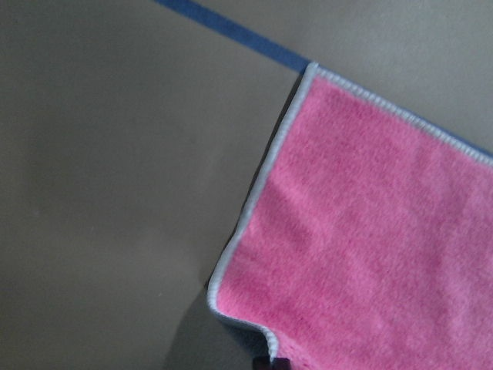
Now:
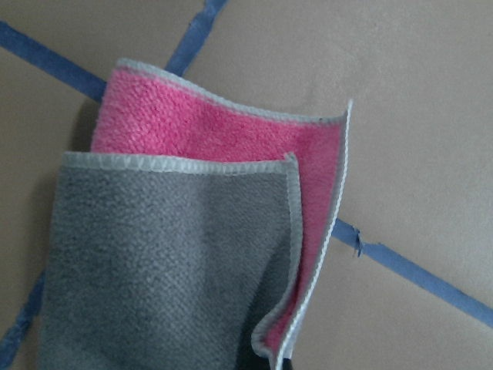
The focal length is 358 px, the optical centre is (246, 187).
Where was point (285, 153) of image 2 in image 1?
out of view
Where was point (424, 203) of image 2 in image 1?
out of view
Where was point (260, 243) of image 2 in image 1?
out of view
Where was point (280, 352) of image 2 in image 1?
out of view
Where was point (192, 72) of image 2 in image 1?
out of view
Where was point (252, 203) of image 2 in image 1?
out of view
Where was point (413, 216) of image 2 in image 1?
out of view
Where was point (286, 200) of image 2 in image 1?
out of view
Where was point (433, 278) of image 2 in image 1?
out of view
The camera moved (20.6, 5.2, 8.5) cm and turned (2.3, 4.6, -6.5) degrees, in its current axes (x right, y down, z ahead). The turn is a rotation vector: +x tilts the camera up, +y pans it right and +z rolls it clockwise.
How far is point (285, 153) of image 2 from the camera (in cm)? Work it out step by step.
In image 1: out of view, so can't triangulate
Depth by eye ≈ 17.9 cm
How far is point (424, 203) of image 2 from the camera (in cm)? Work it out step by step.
In image 1: out of view, so can't triangulate
Depth by eye ≈ 20.7 cm
